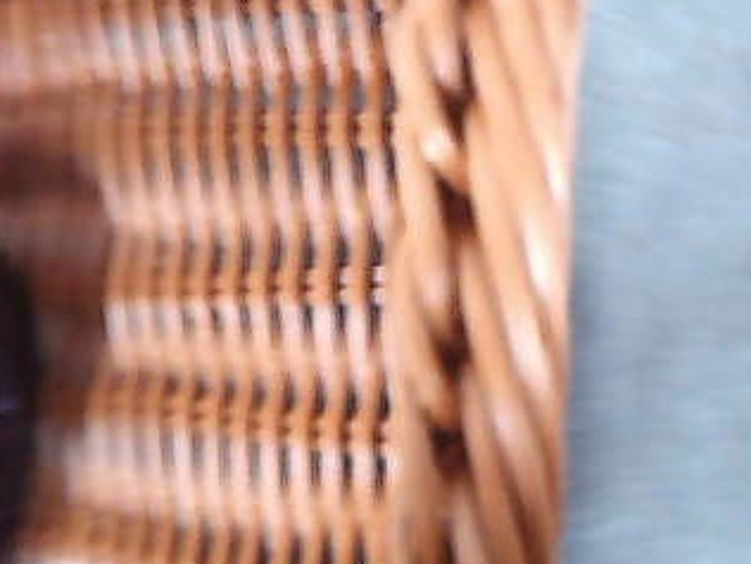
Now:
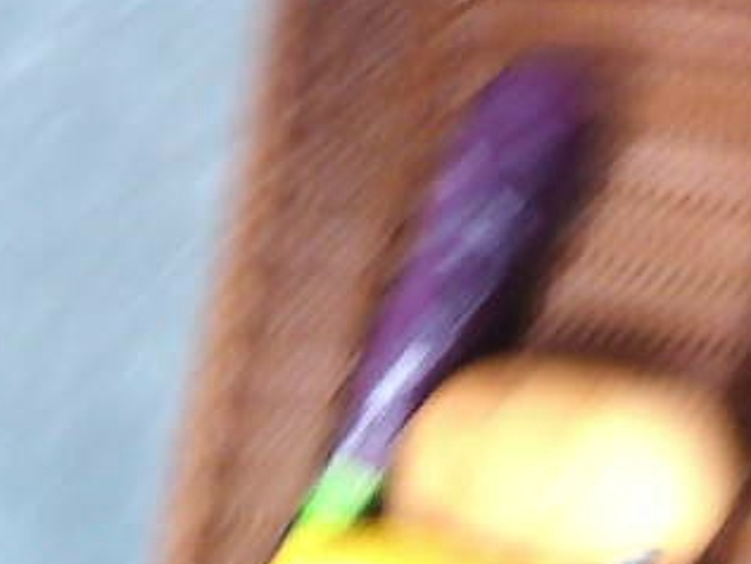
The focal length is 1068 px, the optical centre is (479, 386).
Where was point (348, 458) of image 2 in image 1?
out of view
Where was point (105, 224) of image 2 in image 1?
out of view
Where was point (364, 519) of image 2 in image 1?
out of view
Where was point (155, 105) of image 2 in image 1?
out of view
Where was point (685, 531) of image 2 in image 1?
out of view
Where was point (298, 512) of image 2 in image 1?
out of view
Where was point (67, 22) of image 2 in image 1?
out of view
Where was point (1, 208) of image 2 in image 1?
out of view
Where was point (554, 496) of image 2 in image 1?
out of view
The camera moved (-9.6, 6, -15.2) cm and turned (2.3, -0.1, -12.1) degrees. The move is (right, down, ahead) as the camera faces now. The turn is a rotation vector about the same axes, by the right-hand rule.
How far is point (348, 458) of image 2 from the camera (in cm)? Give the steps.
Same point in image 1: out of view, so can't triangulate
Depth ≈ 32.3 cm
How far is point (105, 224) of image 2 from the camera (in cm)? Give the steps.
Same point in image 1: out of view, so can't triangulate
Depth ≈ 41.1 cm
